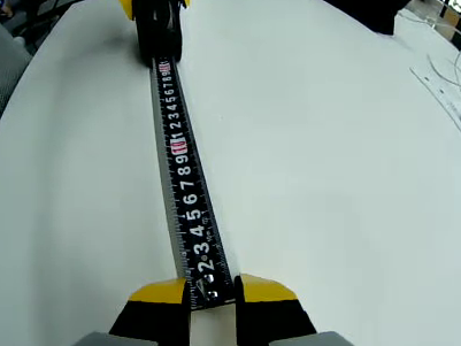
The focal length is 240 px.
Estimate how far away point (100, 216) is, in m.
0.146
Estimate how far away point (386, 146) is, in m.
0.178
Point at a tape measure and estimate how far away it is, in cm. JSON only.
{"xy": [202, 261], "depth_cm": 12.5}
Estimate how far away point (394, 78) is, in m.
0.243
